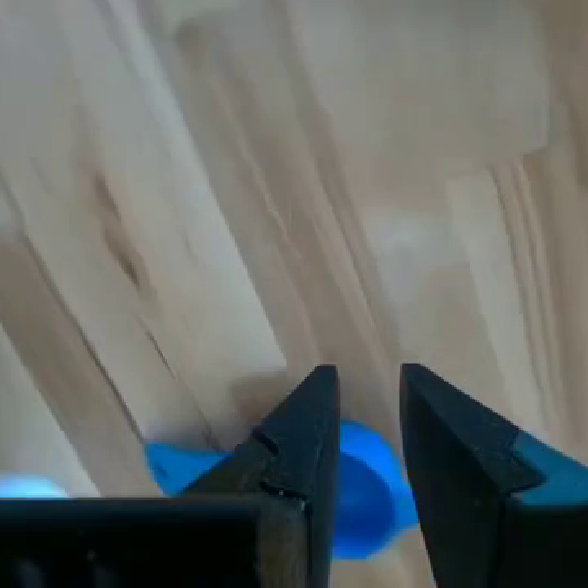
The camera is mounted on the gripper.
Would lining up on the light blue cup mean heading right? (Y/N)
Y

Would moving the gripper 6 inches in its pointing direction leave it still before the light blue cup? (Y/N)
N

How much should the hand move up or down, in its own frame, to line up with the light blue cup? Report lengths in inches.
4.4 inches down

